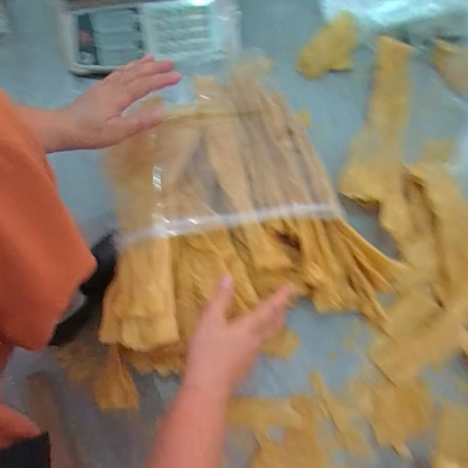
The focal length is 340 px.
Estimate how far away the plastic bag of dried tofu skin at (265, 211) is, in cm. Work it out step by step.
Edges: (117, 262), (396, 264)
True span: about 40.3 cm
Span in the image = sqrt((396 - 117)^2 + (264 - 262)^2) = 279 px
Depth = focal length * true span / span in the image = 340 * 40.3 / 279 = 49.1 cm
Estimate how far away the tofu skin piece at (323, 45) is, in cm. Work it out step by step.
Edges: (298, 71), (355, 23)
True span: about 14.4 cm
Span in the image = sqrt((355 - 298)^2 + (71 - 23)^2) = 75 px
Depth = focal length * true span / span in the image = 340 * 14.4 / 75 = 65.3 cm
